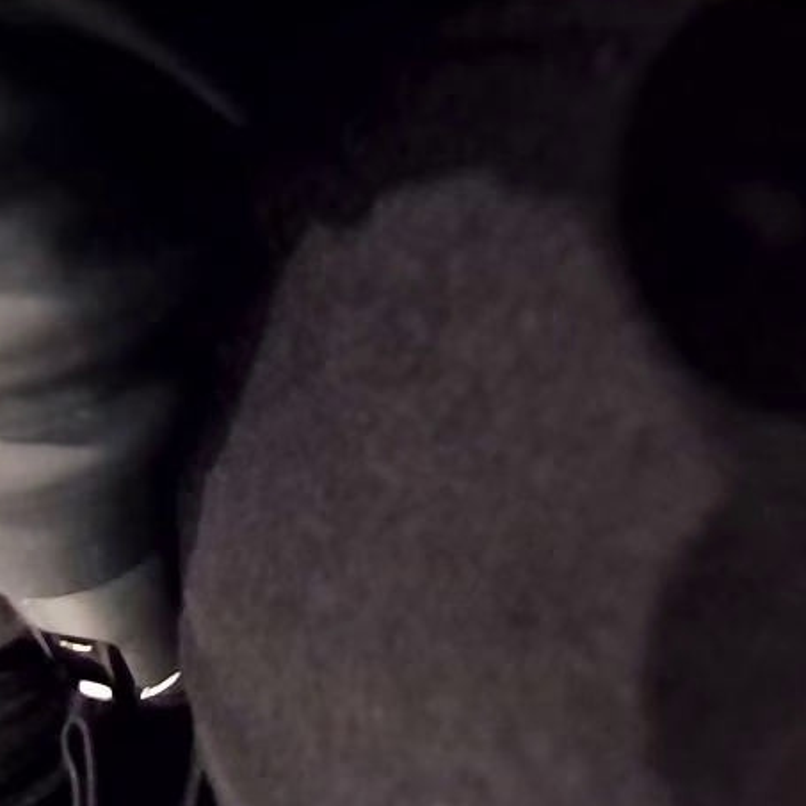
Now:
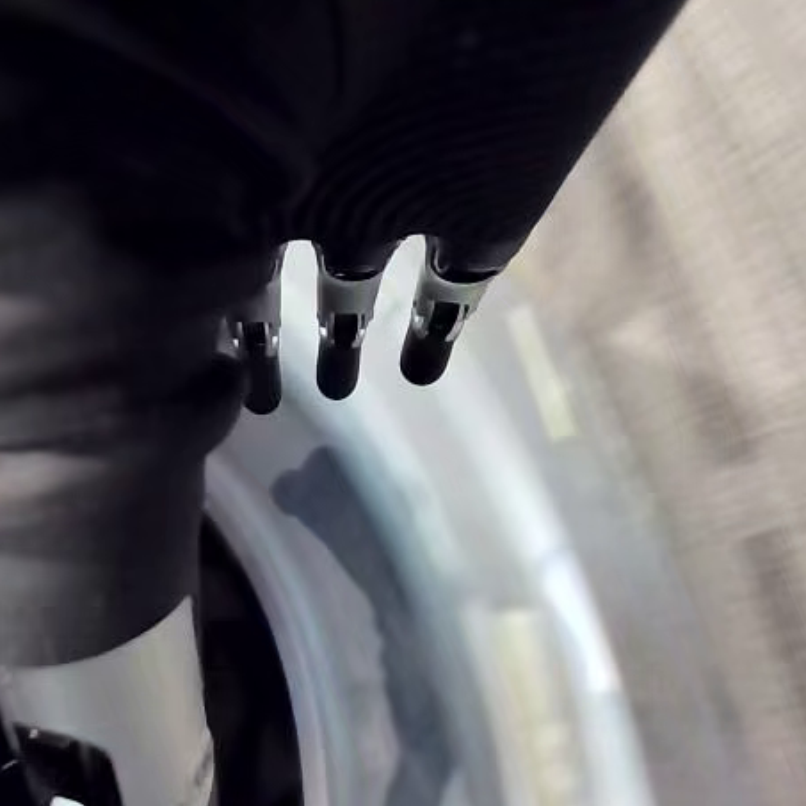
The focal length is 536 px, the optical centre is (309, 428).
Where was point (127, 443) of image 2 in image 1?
on the gripper
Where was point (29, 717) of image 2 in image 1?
moved
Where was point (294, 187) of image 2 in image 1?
on the gripper
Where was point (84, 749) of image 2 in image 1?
on the gripper
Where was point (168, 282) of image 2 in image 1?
on the gripper
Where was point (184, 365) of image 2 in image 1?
on the gripper
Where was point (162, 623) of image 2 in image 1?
on the gripper
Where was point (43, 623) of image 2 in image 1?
on the gripper
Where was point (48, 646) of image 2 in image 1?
on the gripper
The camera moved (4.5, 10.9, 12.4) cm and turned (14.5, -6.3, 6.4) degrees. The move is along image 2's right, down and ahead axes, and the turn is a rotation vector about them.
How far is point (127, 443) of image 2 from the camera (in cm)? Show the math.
Same point in image 1: it moves with the camera, so can't triangulate
Depth ≈ 6.1 cm
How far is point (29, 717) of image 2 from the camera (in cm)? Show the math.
Same point in image 1: it moved, so can't triangulate
Depth ≈ 7.0 cm
